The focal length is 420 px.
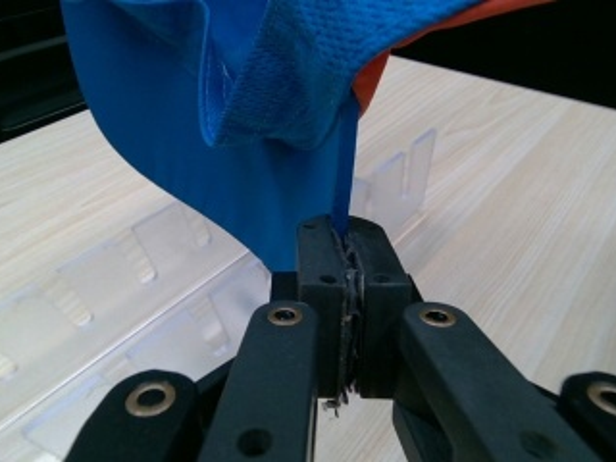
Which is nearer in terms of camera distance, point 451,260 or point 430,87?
point 451,260

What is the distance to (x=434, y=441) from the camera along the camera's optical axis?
0.069 metres

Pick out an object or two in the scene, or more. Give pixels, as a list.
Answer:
- clear tray (87, 289)

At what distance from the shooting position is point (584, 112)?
41.5cm

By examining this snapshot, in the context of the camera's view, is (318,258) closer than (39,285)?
Yes

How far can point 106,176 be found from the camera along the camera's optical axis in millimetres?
366

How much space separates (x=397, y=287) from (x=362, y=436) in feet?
0.468

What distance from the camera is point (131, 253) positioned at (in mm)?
216

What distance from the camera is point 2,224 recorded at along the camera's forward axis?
1.057ft

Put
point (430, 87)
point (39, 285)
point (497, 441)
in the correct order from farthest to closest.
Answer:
1. point (430, 87)
2. point (39, 285)
3. point (497, 441)

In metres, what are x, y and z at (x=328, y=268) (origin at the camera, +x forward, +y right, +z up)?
(0.087, 0.004, -0.008)

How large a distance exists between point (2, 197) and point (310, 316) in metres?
0.383

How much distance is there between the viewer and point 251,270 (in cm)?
19.1

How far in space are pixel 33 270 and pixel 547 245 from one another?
35.1 centimetres

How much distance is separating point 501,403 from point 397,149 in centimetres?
34.4

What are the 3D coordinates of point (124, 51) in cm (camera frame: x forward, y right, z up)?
(16.6, -7.4, 7.2)

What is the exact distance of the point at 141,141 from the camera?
186mm

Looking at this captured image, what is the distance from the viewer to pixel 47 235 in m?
0.311
